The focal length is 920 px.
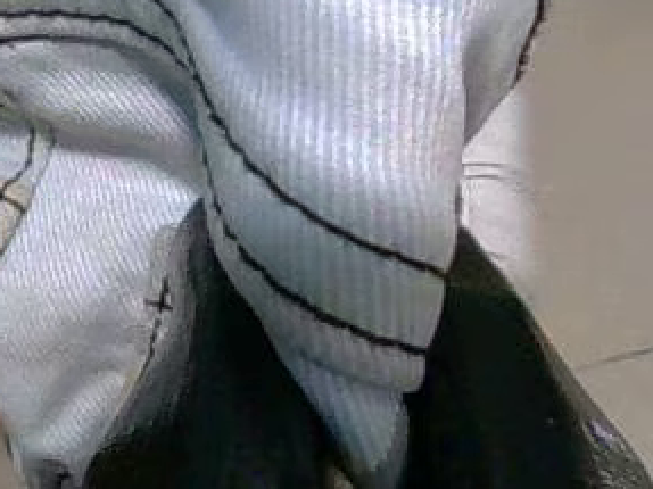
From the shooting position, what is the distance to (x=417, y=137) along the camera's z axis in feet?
0.194

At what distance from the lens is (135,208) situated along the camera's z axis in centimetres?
10.3

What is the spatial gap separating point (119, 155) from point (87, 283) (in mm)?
16

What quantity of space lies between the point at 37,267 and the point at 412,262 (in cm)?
6.6

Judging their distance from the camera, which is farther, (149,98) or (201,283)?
(149,98)

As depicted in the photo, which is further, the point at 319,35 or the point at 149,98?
the point at 149,98

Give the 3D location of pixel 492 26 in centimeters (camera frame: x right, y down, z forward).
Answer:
(1.1, -1.5, 6.3)

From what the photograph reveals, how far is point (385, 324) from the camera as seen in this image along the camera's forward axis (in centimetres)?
6.2

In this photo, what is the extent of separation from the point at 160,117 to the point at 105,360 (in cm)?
3.2

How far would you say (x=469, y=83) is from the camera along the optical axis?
6.5cm

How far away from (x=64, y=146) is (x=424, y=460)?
63 mm

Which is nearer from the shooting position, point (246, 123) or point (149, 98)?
point (246, 123)

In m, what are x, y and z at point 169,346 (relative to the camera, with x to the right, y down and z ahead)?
(-0.012, 0.007, 0.067)

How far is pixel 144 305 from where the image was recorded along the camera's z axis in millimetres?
103

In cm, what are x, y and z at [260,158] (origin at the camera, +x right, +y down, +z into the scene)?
(-0.5, -0.6, 6.1)

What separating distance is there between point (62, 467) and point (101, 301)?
0.023 meters

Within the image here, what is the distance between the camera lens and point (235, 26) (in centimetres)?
6.3

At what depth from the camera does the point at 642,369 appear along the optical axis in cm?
79.4

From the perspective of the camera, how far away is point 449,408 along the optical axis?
0.064 metres

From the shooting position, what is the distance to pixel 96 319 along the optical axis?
0.108 meters
